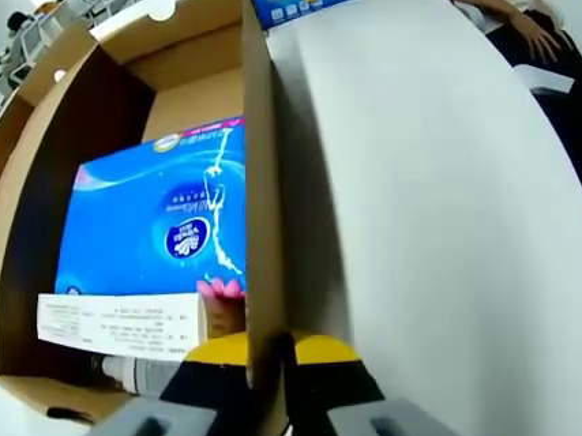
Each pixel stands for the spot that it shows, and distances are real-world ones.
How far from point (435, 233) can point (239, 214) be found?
0.396 feet

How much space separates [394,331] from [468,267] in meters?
0.060

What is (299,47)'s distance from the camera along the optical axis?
10.18 inches

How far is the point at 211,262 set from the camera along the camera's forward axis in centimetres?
11.6

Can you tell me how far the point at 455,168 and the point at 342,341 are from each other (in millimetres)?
137

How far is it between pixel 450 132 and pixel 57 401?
11.47 inches

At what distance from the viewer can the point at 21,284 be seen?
111 mm

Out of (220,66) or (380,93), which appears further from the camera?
(220,66)

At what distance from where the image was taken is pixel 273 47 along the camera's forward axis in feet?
0.871

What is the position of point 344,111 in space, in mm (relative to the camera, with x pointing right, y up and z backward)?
(43, 83, -213)

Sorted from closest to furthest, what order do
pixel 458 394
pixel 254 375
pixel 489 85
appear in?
pixel 254 375 → pixel 458 394 → pixel 489 85

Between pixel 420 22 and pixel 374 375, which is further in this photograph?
pixel 420 22

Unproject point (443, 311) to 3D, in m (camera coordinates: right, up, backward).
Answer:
(0.090, -0.054, -0.145)

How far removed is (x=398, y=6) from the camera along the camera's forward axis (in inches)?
10.61

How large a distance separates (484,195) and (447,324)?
0.295 ft

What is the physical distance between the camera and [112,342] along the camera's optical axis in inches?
3.98

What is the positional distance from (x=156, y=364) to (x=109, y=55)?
0.270 meters

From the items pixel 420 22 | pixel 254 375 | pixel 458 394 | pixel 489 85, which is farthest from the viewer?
pixel 420 22

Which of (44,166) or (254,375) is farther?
(44,166)

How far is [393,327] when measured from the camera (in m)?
0.148

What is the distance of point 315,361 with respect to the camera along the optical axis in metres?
0.087

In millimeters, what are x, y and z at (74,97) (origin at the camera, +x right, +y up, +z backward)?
(-172, 97, -168)

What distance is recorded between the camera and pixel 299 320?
0.160 m
